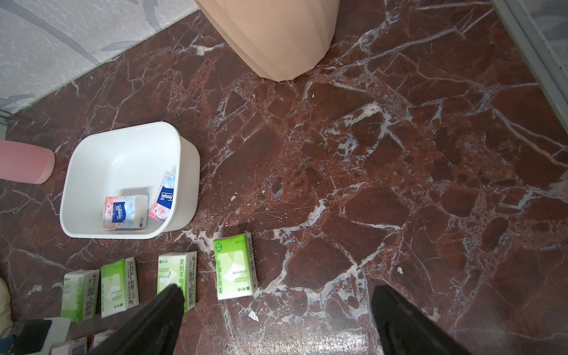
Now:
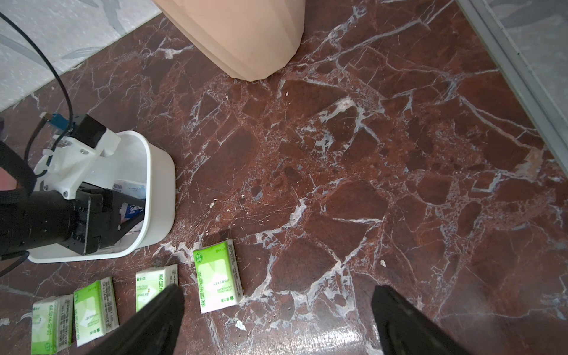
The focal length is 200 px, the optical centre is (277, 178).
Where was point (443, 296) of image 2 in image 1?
[461, 309]
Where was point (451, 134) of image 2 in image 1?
[481, 147]
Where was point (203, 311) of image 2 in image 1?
[220, 297]
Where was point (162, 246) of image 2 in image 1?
[184, 233]
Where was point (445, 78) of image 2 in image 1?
[479, 89]
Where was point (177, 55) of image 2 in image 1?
[208, 52]
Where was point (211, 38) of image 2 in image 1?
[247, 38]
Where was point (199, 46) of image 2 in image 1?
[232, 45]
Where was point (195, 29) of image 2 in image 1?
[234, 29]
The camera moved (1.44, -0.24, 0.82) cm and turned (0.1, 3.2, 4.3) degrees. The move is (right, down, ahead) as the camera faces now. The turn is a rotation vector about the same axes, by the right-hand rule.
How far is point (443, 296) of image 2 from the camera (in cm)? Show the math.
Same point in image 1: (461, 309)
Lens distortion: small, but non-square pixels can throw off triangulation
Estimated depth ≈ 21.8 cm
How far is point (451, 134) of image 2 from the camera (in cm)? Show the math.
Same point in image 1: (481, 147)
Lens distortion: small
Corrected for the turn = (481, 147) rotated by (-0.1, -3.2, -4.3) degrees = (457, 135)
Shift in x = 457 - 451 = 6 px, too small to triangulate
Estimated depth ≈ 24.2 cm
